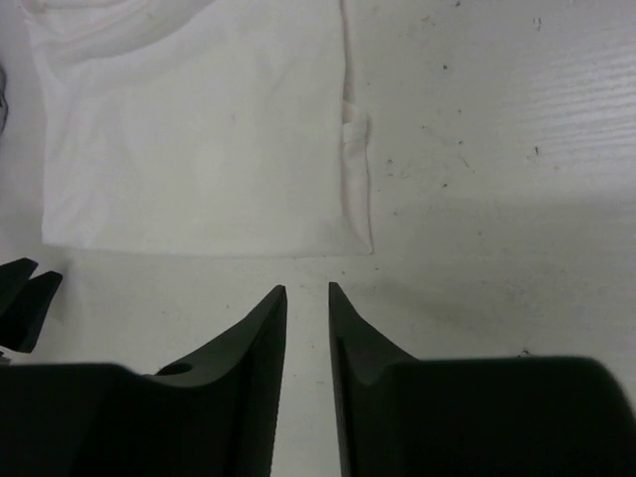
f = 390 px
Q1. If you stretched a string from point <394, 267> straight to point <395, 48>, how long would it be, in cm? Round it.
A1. around 9 cm

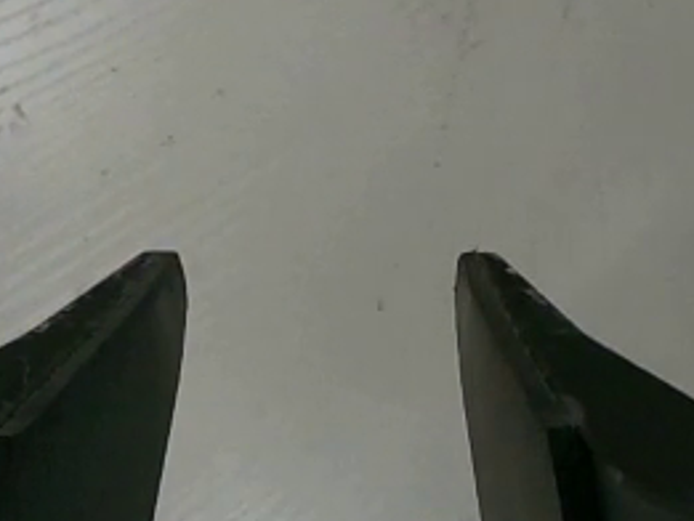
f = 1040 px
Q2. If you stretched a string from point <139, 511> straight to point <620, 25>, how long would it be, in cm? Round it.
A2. around 27 cm

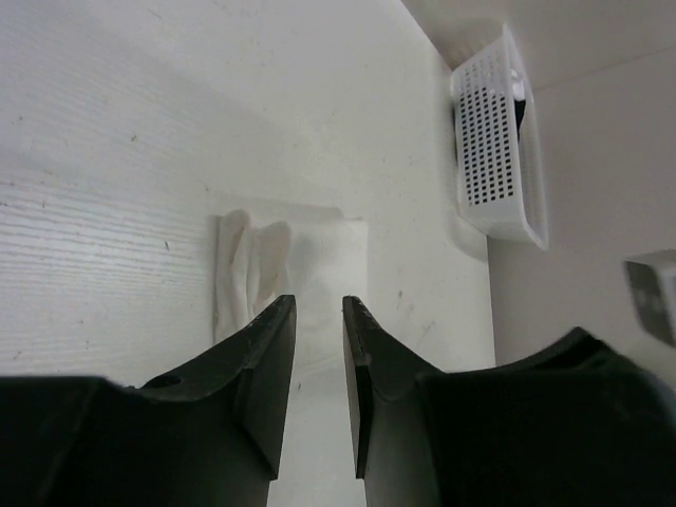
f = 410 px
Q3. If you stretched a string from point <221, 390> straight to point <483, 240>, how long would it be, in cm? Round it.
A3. around 78 cm

